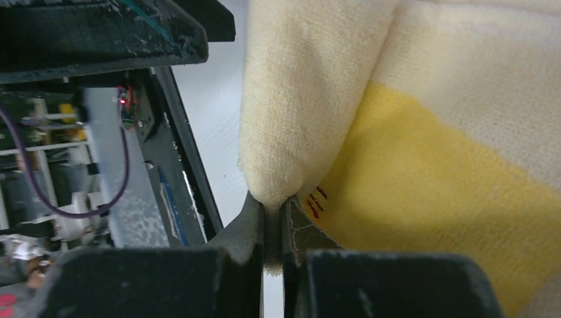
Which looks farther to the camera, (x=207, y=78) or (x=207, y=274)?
(x=207, y=78)

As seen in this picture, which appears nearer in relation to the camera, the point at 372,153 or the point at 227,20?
the point at 372,153

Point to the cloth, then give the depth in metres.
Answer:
(310,113), 0.114 metres

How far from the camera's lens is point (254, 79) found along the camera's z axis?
4.32 inches

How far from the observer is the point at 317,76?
111mm

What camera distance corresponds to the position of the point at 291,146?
0.11 meters

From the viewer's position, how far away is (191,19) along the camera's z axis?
0.333ft

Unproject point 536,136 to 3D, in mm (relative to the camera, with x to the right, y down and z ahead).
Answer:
(80, -7, 91)

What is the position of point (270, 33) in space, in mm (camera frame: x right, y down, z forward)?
(-4, -46, 105)

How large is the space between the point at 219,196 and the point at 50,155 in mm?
2811

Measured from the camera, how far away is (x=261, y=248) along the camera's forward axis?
2.96 inches

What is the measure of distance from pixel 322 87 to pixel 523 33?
0.06 meters

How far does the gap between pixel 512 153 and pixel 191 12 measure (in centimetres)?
15.2

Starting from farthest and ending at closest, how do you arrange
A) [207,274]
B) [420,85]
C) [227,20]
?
1. [227,20]
2. [420,85]
3. [207,274]

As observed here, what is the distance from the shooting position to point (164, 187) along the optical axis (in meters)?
0.35

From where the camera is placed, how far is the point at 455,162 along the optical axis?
0.358 feet

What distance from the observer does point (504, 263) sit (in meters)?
0.10

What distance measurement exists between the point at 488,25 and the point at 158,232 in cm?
41.9
